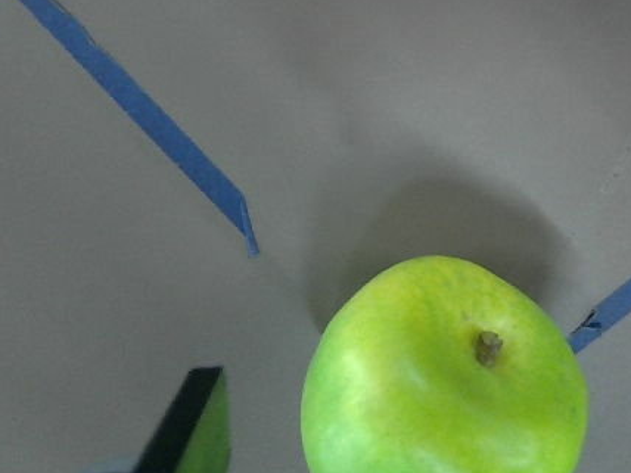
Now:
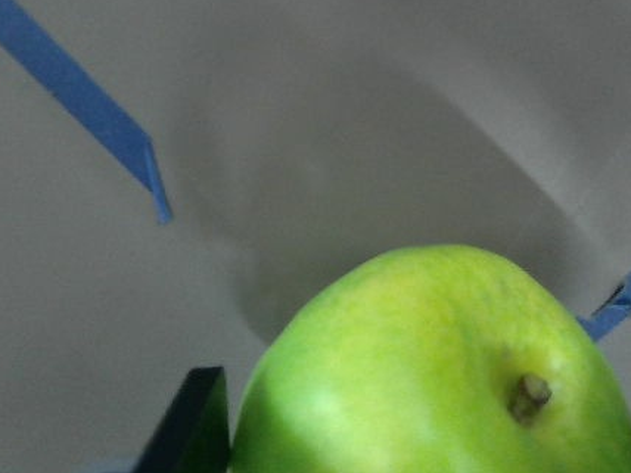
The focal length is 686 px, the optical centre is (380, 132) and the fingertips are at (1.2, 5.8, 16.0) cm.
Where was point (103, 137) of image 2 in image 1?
[212, 196]
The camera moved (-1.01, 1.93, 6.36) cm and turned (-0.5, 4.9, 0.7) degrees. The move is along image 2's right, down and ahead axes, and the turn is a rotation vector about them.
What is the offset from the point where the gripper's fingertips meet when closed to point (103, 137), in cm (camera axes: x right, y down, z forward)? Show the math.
Match in image 1: (212, 196)
Lens distortion: small
With the camera's turn undone = (212, 196) rotated by (0.5, -4.9, -0.7) degrees = (149, 194)
Shift in y = 194 - 137 = 57 px
Pixels from centre = 194 - 132 = 62 px
Depth = (focal length × move down - pixels from centre × move ahead) / shift = (686 × 1.93 - 62 × 6.36) / 57 = (1323.98 - 394.32) / 57 = 929.66 / 57 = 16.3 cm
Right of the camera = (x - centre x) × depth / focal length = (103 - 380) × 16.3 / 686 = -6.6 cm
Down from the camera = (y - centre y) × depth / focal length = (137 - 132) × 16.3 / 686 = 0.1 cm
Offset = (right, down, depth) - fingertips = (-6.6, 0.1, 16.3) - (1.2, 5.8, 16.0) = (-7.8, -5.7, 0.3) cm
Between the fingers? no
